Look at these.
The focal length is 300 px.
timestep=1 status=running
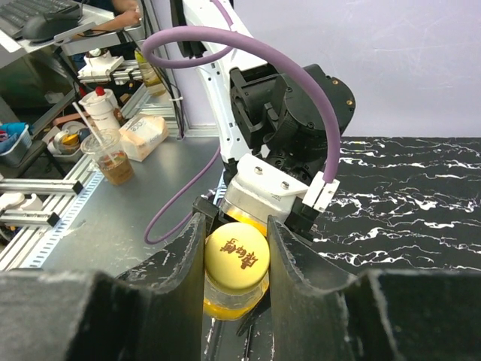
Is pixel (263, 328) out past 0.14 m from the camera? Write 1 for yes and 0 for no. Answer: 0
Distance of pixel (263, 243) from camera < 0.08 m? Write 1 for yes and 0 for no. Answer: 0
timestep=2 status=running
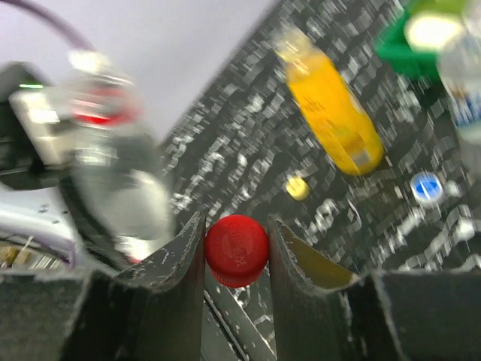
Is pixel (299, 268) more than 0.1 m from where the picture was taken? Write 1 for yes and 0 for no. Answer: 0
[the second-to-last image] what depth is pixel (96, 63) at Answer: Around 1.307 m.
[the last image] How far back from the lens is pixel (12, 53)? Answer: Around 0.611 m.
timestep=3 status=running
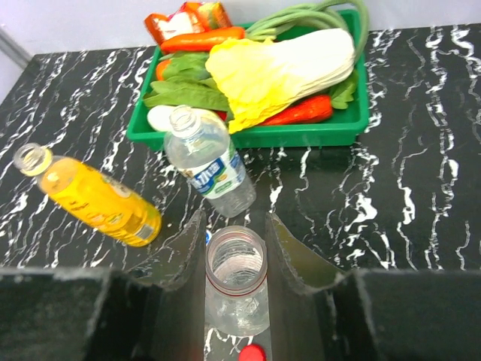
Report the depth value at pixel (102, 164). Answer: Around 0.548 m.
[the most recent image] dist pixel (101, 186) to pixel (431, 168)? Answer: Around 0.426 m.
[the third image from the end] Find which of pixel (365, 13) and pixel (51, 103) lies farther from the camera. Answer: Pixel (51, 103).
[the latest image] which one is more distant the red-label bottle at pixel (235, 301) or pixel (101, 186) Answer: Pixel (101, 186).
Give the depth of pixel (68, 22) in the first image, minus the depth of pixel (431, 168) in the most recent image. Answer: 0.150 m.
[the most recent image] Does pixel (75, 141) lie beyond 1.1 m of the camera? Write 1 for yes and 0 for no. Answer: 0
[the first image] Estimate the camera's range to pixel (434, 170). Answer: Around 0.679 m.
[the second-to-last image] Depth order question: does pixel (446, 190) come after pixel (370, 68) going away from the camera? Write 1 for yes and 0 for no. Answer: 0
